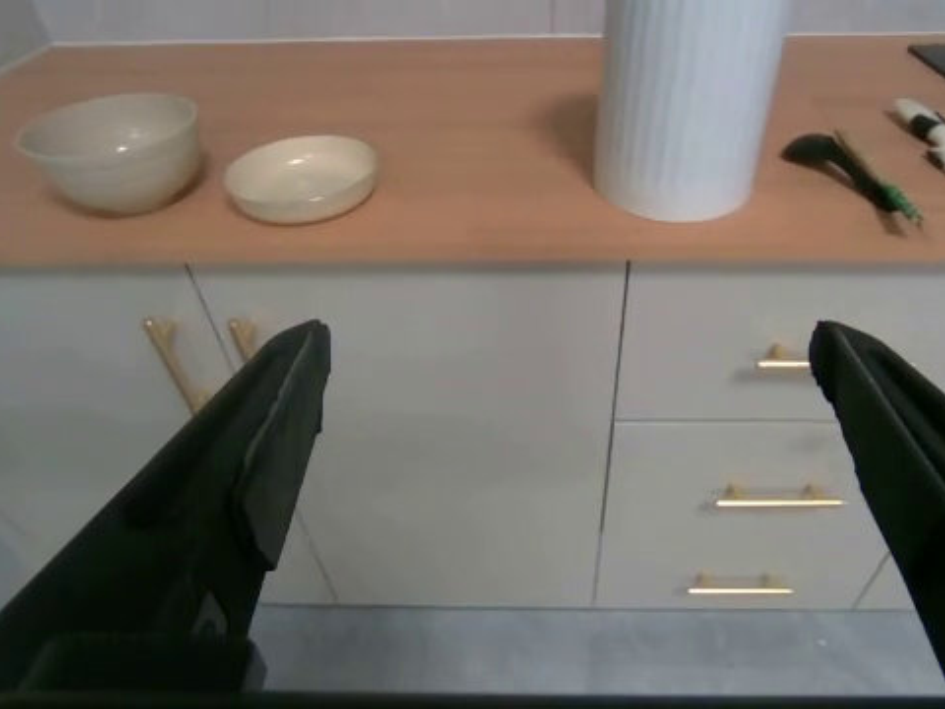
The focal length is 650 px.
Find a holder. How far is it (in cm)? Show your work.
Location: (686, 103)
Opposite edges: (600, 101), (769, 114)
Size in pixels = sqrt((769 - 600)**2 + (114 - 101)**2) = 169 px
True size ~ 12.7 cm
Depth = focal length * true size / size in pixels = 650 * 12.7 / 169 = 48.8 cm
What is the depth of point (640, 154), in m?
0.492
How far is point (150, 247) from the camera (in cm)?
50.6
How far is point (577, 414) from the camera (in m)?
0.654
